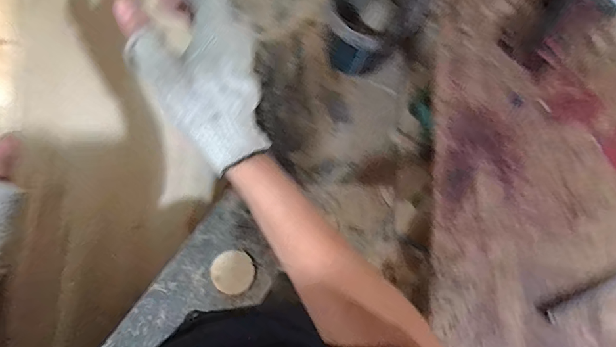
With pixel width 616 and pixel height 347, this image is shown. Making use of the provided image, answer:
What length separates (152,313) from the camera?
4.131 feet

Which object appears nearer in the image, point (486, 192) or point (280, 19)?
point (486, 192)

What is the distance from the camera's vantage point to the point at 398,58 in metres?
1.318

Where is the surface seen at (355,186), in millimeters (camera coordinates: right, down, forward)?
(161, 46, 1362)

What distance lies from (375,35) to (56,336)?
120.3 cm

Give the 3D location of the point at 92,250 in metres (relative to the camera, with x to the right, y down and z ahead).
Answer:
(-0.242, 0.086, 0.452)

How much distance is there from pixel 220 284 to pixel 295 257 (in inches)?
41.33

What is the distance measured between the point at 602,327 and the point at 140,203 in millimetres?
718

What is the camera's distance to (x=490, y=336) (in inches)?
24.22

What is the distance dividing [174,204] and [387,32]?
932 millimetres

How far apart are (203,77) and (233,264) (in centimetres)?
110.3

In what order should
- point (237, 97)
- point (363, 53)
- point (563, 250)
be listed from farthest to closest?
point (363, 53) → point (563, 250) → point (237, 97)

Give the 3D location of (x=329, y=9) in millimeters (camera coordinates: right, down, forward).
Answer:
(72, -554, 1359)

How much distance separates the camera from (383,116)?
1353 mm

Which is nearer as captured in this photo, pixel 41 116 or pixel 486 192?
pixel 41 116

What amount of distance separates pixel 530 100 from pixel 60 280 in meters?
0.722

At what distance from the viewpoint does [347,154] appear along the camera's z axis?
136.7 cm

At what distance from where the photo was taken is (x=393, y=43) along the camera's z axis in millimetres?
1306

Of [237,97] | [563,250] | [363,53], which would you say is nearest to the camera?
[237,97]

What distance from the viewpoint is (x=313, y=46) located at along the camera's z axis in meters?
1.394

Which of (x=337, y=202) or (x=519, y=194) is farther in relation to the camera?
(x=337, y=202)

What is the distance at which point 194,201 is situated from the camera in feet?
2.690

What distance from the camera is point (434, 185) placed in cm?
64.4
